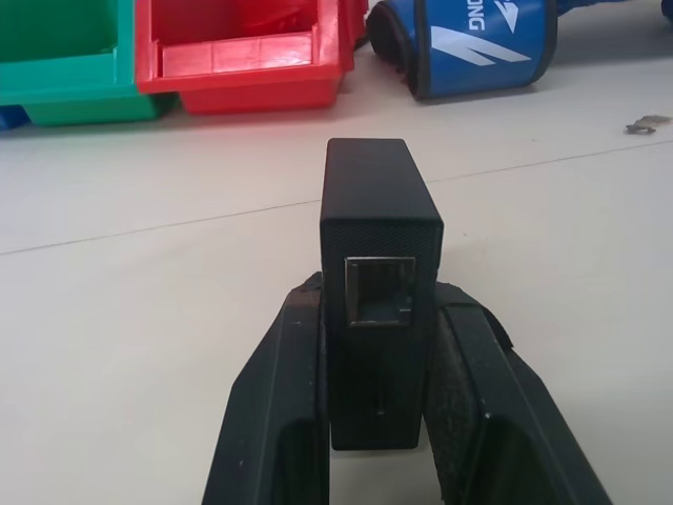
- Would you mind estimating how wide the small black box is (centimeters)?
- 1.9 centimetres.
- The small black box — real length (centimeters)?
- 7.2 centimetres.
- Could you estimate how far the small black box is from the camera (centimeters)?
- 7.1 centimetres.
